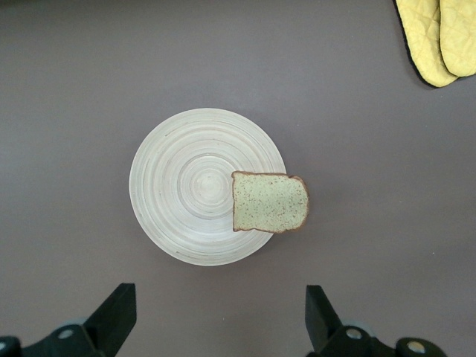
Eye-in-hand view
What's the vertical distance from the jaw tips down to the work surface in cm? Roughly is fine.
41 cm
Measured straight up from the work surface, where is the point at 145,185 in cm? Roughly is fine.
2 cm
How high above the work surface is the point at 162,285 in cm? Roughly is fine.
0 cm
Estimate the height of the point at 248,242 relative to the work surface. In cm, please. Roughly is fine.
3 cm
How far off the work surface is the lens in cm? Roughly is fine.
57 cm
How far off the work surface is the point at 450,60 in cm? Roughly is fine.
3 cm
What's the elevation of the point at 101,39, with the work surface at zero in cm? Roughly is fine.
0 cm
